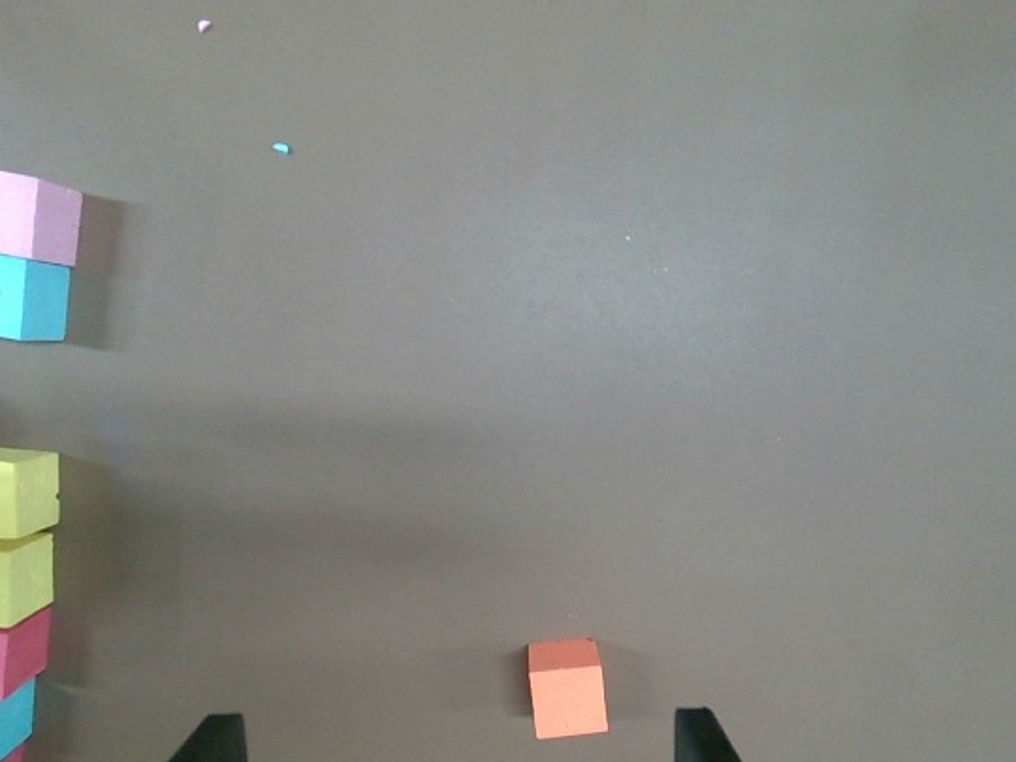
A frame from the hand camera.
width across the orange block located at x=567, y=687 ... 6.2cm.
camera depth of the orange block located at x=567, y=687 ... 59.5cm.
